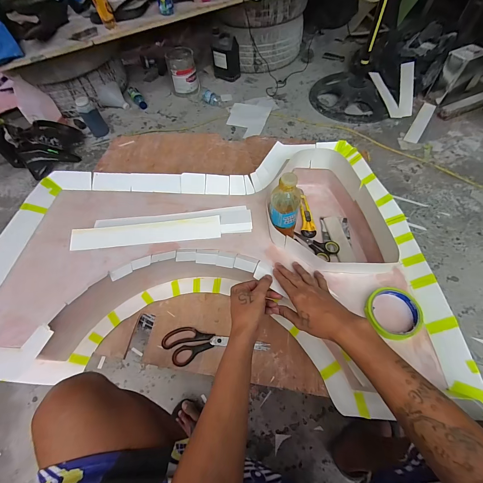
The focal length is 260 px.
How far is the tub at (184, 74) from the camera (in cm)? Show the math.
Opposite edges: (176, 46), (186, 95)
True size ≈ 30.3 cm
Apparent size = √((186 − 176)² + (95 − 46)²) = 50 px
Depth = focal length × true size ÷ apparent size = 260 × 30.3 ÷ 50 = 157.6 cm
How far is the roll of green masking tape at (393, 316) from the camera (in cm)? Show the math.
Opposite edges: (364, 313), (422, 313)
True size ≈ 10.1 cm
Apparent size = 422 − 364 = 58 px
Depth = focal length × true size ÷ apparent size = 260 × 10.1 ÷ 58 = 45.3 cm
